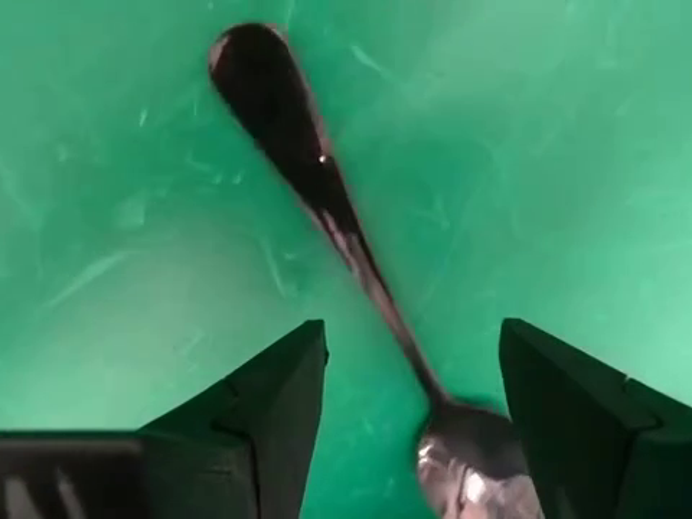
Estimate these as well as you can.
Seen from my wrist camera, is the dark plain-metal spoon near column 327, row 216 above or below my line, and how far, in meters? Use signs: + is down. -0.025
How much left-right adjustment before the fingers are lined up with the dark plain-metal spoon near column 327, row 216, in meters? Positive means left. 0.019
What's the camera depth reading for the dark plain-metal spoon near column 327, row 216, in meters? 0.119
